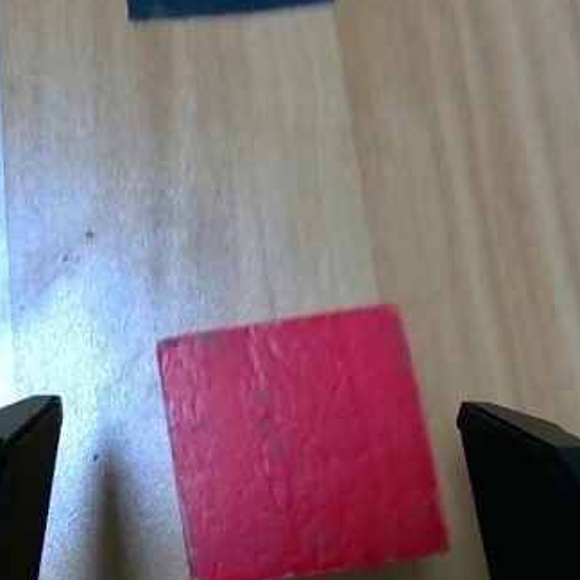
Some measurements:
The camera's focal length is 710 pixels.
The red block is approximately 3.9 cm in width.
